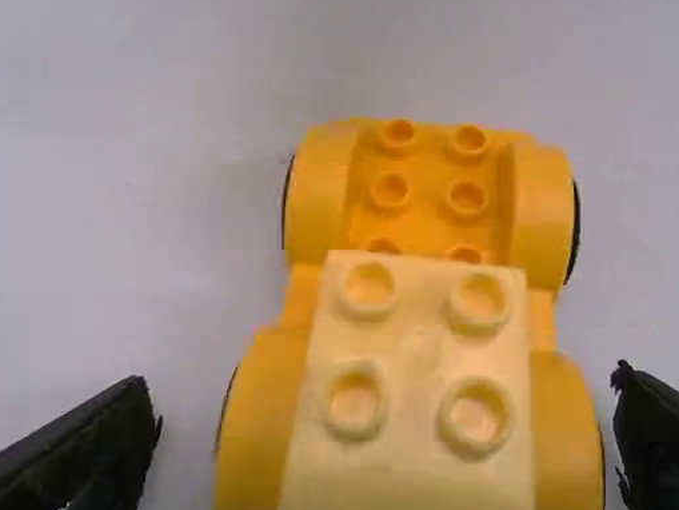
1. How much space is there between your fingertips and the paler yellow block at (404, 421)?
2.8 cm
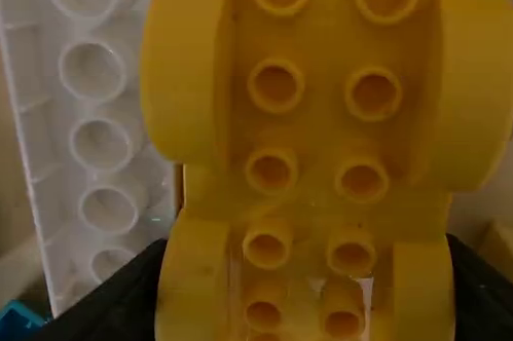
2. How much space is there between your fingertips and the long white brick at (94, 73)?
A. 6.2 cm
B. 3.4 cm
A.
